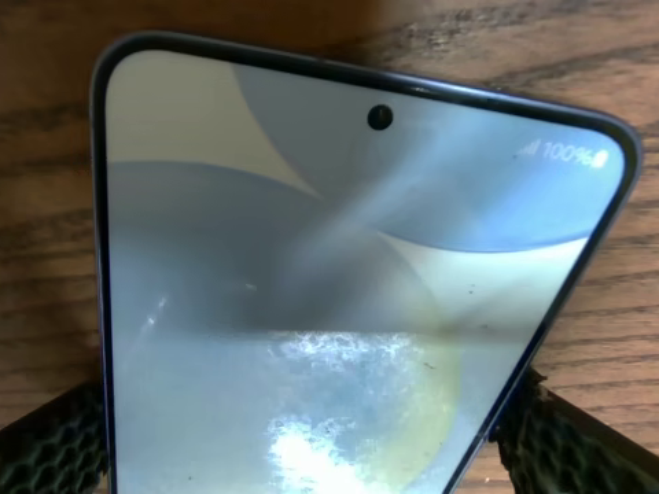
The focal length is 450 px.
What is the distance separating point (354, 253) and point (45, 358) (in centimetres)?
6.6

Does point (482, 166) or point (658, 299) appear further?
point (658, 299)

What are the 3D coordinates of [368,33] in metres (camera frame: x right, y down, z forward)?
(0.005, -0.029, 0.061)

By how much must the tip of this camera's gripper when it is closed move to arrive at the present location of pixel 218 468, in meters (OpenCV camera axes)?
(-0.015, 0.015, 0.001)

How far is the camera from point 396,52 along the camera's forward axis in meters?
0.063

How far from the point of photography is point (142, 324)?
7.8 centimetres

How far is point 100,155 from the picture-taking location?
64 mm

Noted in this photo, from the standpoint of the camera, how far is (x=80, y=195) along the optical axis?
0.069 meters

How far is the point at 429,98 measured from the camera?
0.209 ft

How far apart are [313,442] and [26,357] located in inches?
2.41

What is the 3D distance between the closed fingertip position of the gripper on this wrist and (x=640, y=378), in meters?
0.075

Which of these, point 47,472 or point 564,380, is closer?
point 47,472

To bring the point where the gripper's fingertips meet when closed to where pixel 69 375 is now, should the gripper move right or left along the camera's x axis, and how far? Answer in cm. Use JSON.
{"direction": "left", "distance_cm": 4.4}

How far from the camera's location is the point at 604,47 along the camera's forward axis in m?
0.065

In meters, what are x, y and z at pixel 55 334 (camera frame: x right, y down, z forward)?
(-0.053, 0.017, 0.082)

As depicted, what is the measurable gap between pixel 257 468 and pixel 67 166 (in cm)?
7.3

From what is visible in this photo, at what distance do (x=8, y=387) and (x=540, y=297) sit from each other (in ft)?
0.350

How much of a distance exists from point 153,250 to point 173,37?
3.3cm

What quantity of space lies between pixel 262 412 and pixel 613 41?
8.4 cm

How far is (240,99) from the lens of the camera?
61 millimetres

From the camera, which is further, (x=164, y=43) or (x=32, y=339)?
(x=32, y=339)

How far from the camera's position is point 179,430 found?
0.090 m

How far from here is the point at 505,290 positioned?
7.9 cm

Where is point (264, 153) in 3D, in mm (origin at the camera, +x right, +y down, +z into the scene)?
(-10, -14, 65)
